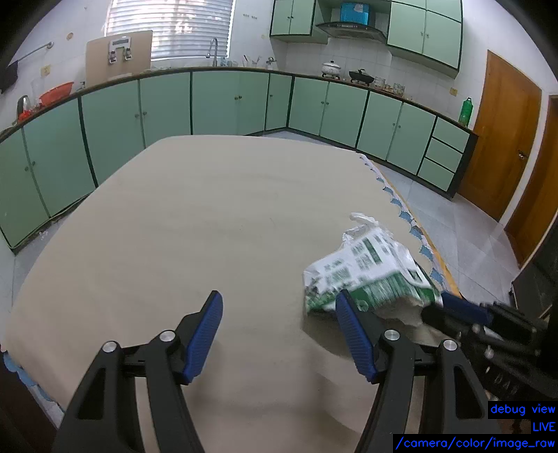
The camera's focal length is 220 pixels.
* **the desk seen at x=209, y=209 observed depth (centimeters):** 24.5
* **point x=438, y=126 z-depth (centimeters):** 136.3
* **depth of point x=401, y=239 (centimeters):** 23.8
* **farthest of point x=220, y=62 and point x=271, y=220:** point x=220, y=62
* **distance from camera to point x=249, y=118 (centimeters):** 189.0
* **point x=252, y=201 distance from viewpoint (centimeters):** 26.5
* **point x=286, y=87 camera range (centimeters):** 201.7
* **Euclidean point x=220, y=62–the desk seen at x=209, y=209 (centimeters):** 238.0
